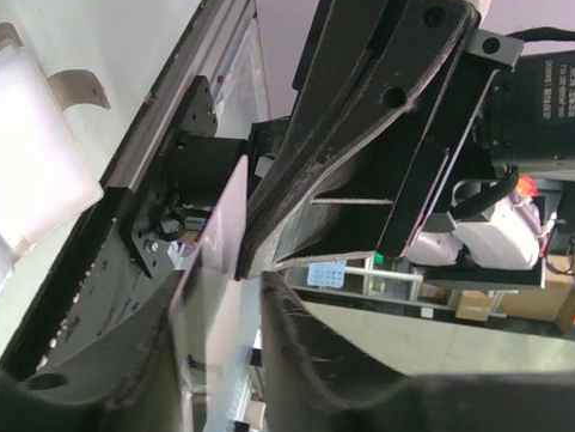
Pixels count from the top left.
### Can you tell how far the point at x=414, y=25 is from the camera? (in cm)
18.9 centimeters.

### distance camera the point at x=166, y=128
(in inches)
17.1 inches.

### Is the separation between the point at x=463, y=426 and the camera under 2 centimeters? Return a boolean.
False

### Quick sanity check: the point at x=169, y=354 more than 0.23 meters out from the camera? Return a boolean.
False

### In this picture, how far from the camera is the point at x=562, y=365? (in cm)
427.5 centimeters.

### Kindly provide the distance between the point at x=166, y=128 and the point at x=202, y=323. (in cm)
32.7 centimeters.

